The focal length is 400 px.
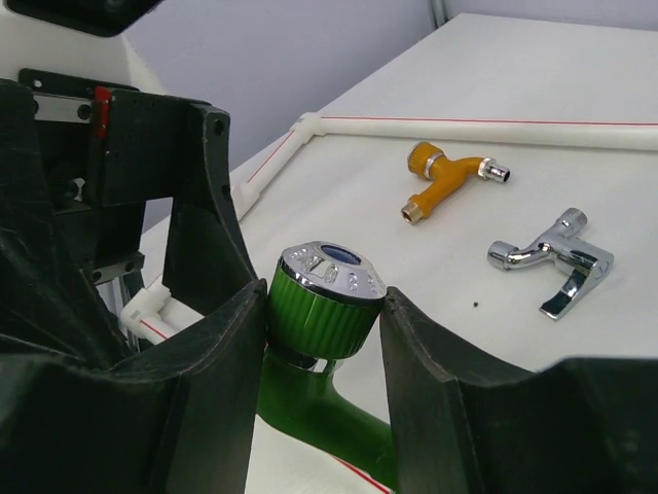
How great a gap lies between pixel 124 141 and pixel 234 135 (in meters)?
0.561

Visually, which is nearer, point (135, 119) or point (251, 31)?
point (135, 119)

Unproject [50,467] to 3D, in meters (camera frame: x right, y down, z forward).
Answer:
(-0.028, 0.022, 0.040)

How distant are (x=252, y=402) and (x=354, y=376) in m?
0.235

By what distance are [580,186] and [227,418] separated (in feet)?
1.301

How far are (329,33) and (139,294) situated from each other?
52.6 centimetres

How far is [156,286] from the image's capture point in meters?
0.491

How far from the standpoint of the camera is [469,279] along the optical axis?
14.15 inches

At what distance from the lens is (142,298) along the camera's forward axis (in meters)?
0.478

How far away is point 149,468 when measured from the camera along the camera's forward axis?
60 millimetres

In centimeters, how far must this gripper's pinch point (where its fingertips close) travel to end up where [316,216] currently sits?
35.5

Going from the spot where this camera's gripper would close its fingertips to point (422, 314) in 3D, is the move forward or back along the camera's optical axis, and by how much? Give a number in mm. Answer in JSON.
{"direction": "back", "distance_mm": 37}

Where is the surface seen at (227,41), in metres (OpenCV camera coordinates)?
(-0.160, -0.319, 0.622)

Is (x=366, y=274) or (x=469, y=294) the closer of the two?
(x=366, y=274)

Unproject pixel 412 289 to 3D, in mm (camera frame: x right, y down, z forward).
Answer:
(77, 40, 376)

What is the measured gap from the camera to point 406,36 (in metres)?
0.759

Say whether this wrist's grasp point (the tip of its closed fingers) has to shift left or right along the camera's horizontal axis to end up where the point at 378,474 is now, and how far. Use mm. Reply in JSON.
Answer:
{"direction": "right", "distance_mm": 19}

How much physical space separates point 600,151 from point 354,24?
483 millimetres

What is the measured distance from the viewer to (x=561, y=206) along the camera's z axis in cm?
37.0

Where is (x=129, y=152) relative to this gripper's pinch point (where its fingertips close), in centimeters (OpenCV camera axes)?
(-8.5, -5.9, 2.4)

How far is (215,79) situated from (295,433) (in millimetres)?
629

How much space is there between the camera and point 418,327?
0.100 metres

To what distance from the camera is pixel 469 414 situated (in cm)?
5.4

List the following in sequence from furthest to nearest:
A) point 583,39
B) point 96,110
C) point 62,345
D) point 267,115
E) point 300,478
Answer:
point 267,115, point 583,39, point 300,478, point 96,110, point 62,345

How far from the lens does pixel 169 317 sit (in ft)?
1.573

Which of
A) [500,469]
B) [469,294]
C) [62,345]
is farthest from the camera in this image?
[469,294]

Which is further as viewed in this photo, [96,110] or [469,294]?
[469,294]
